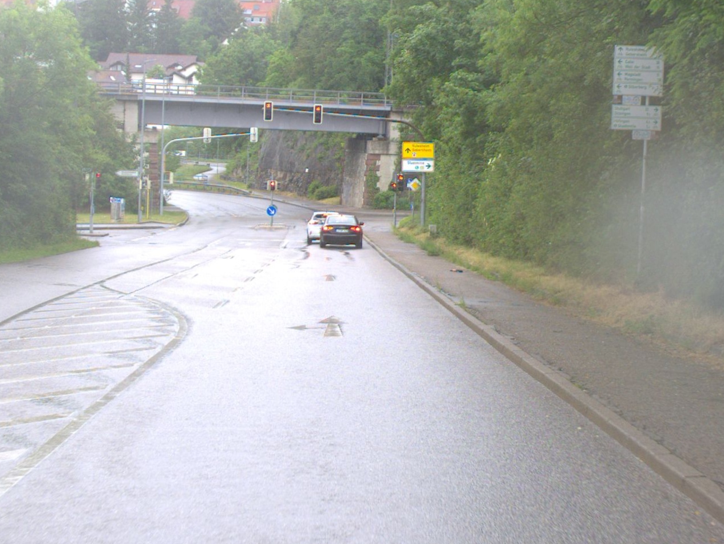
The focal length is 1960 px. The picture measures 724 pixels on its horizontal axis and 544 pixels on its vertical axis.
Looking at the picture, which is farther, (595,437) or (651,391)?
(651,391)

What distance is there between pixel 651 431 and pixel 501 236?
5205 centimetres

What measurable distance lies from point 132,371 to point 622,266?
18486mm

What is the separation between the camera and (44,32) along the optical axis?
65277 millimetres

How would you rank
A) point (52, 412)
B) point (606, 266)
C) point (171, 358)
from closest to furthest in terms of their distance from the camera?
point (52, 412)
point (171, 358)
point (606, 266)

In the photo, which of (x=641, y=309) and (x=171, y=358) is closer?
(x=171, y=358)

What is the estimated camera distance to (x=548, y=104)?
50.7 meters

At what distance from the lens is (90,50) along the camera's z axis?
65937 millimetres

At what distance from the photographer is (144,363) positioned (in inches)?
764

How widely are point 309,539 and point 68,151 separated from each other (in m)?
58.7

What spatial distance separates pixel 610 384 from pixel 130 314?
12.6 meters

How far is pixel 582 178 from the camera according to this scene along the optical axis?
44.0 meters

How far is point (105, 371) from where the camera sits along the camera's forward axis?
61.2 ft

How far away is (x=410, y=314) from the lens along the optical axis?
29.6 metres

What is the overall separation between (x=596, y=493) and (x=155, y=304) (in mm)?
21650

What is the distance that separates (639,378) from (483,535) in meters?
8.58

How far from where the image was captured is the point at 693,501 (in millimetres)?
10620

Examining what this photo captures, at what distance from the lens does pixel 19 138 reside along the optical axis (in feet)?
216

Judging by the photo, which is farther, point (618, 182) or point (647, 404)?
point (618, 182)

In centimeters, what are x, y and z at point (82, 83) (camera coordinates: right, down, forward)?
(-946, -633, 6616)

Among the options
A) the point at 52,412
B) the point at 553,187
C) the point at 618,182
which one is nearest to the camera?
the point at 52,412

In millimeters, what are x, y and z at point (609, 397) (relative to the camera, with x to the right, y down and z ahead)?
(1986, 997, 15743)

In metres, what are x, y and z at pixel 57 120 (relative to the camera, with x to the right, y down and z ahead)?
(-10.27, -5.07, 66.08)
